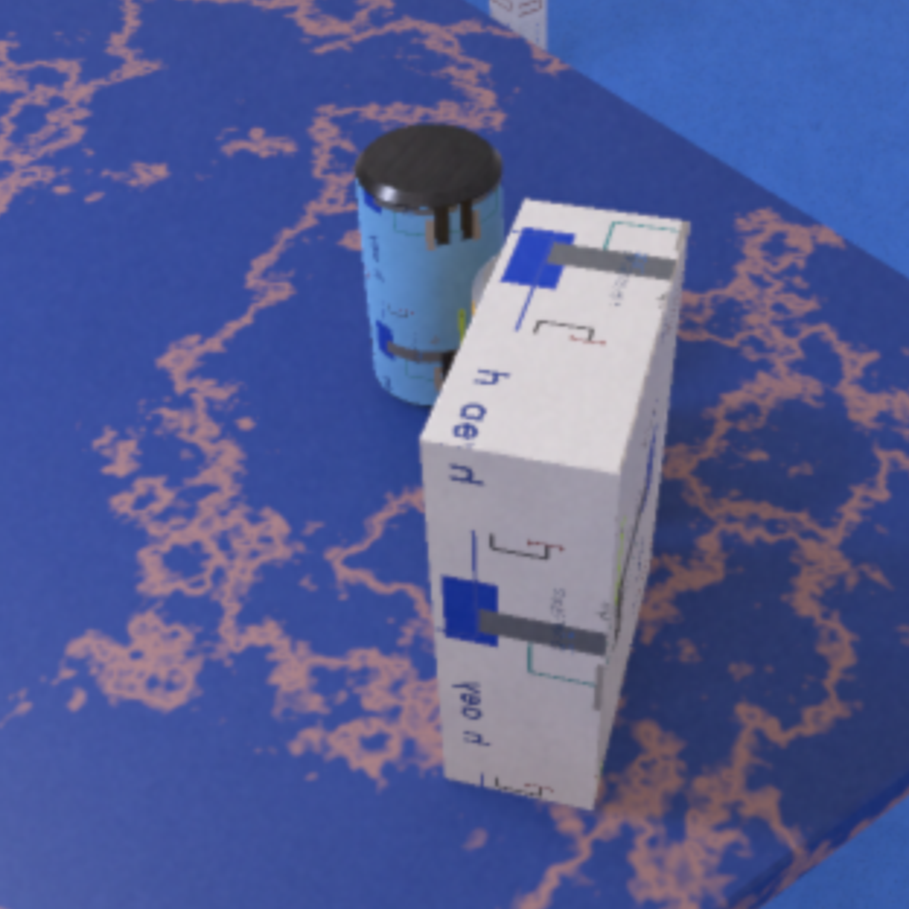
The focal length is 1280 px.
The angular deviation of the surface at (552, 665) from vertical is 0 degrees.
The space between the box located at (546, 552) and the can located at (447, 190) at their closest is 9 centimetres.
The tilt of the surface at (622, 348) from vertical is 90 degrees.
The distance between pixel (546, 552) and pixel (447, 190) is 23 centimetres.
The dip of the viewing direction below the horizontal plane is 44 degrees.
